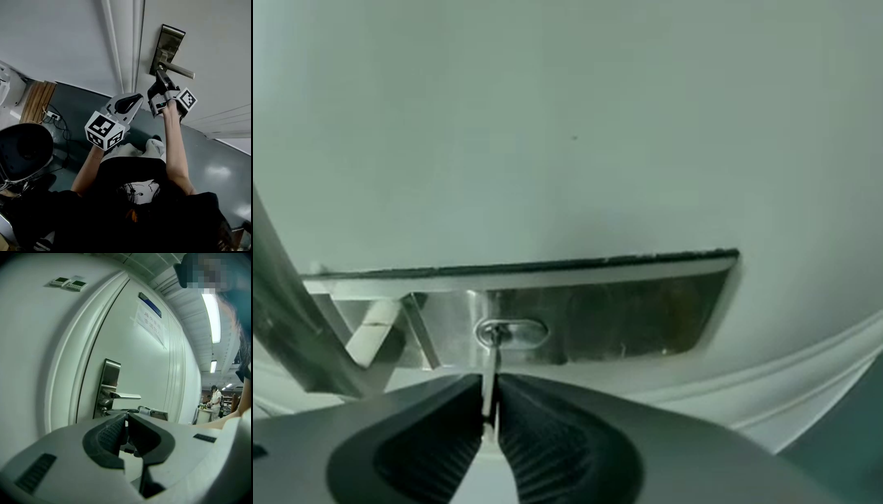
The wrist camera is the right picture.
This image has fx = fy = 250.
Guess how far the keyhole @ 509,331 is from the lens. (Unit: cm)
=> 13.0
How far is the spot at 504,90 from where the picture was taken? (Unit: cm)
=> 7.6
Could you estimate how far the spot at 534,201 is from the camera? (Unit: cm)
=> 9.8
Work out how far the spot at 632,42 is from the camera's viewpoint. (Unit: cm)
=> 7.6
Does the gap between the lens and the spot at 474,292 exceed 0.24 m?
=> no
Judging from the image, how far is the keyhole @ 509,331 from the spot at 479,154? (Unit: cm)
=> 9.4
